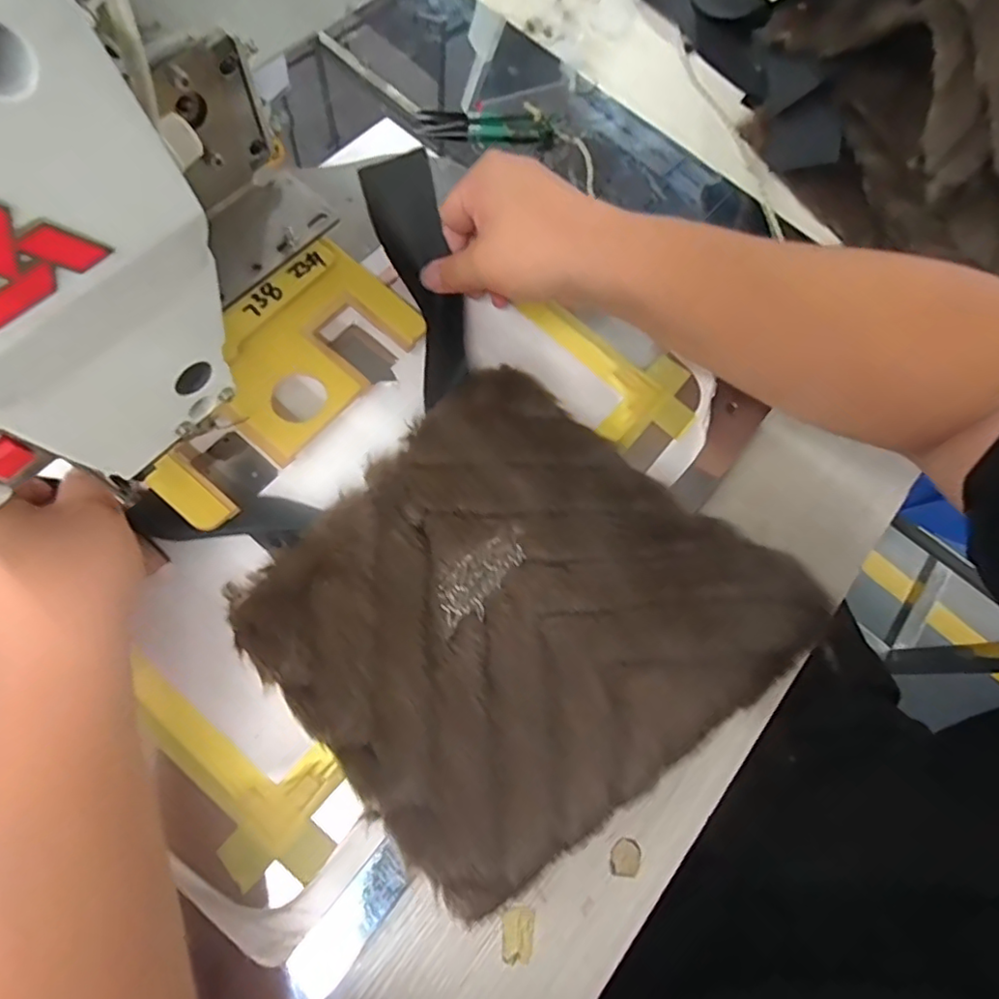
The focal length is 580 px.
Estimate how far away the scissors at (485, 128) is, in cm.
44.7
